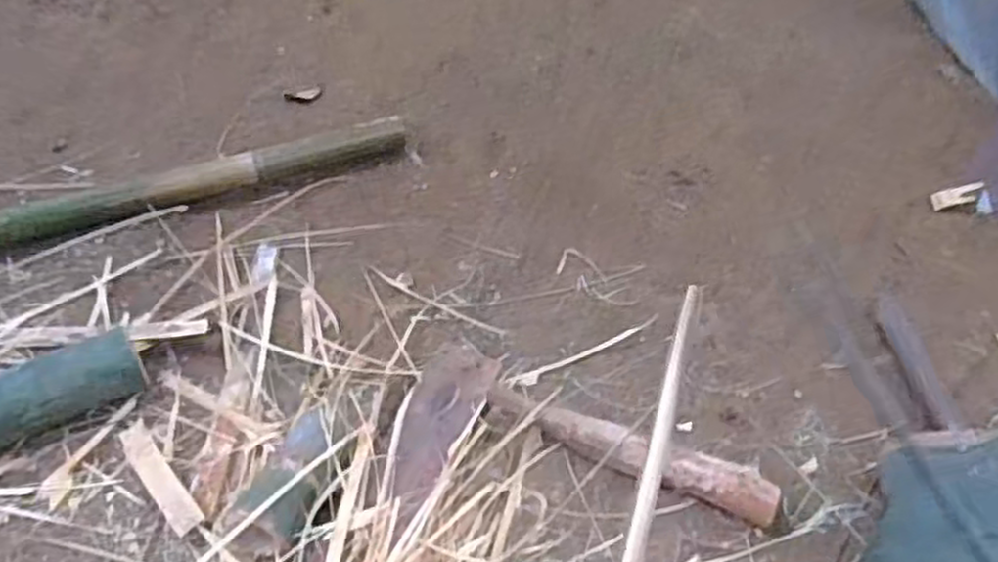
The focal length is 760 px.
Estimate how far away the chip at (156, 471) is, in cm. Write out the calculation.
Opposite edges: (127, 429), (192, 528)
Real span: about 13.5 cm
Apparent span = sqrt((192 - 127)^2 + (528 - 429)^2) = 118 px
Distance = focal length * real span / apparent span = 760 * 13.5 / 118 = 86.9 cm
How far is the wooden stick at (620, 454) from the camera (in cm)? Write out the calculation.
Opposite edges: (489, 393), (780, 507)
Real span: about 36.9 cm
Apparent span = sqrt((780 - 489)^2 + (507 - 393)^2) = 313 px
Distance = focal length * real span / apparent span = 760 * 36.9 / 313 = 89.6 cm
